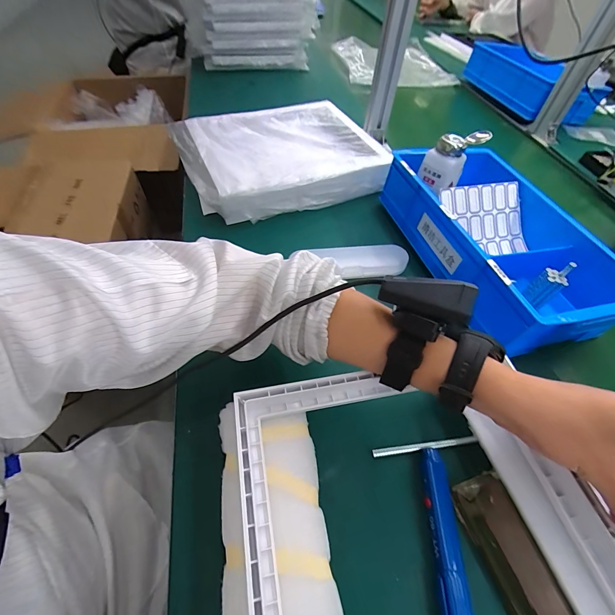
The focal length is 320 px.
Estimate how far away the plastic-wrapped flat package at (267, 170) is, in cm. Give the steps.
Edges: (187, 175), (386, 149)
True size ≈ 37.8 cm
Size in pixels = √((386 − 187)² + (175 − 149)²) = 201 px
Depth = focal length × true size ÷ size in pixels = 320 × 37.8 ÷ 201 = 60.2 cm
